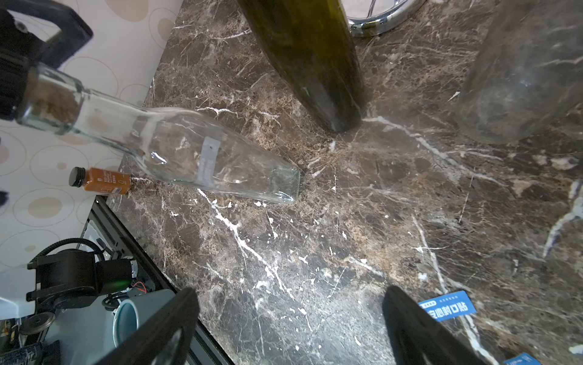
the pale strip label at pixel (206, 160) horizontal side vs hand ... Left.
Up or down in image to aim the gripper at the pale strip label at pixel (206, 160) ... Up.
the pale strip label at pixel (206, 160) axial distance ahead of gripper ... 0.092 m.
